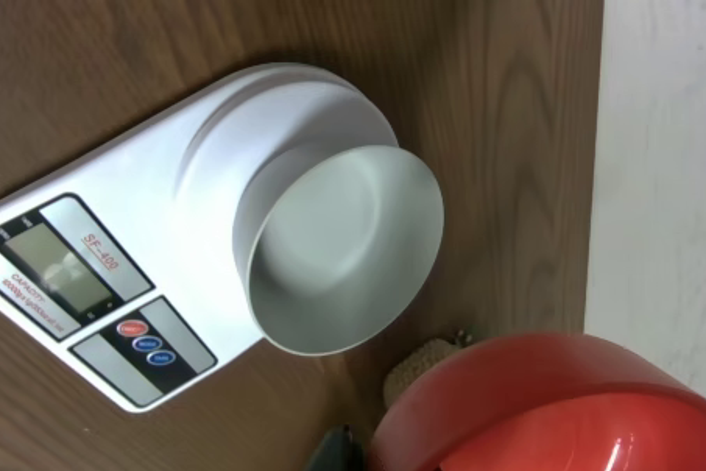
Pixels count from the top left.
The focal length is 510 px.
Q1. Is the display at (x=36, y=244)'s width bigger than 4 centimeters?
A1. no

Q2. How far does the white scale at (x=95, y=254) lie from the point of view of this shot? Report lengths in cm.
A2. 24.4 centimeters

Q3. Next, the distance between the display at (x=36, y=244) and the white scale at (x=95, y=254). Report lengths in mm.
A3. 25 millimeters

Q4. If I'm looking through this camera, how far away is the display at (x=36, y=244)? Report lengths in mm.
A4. 228 millimeters

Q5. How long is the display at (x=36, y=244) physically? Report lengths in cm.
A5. 4.9 centimeters

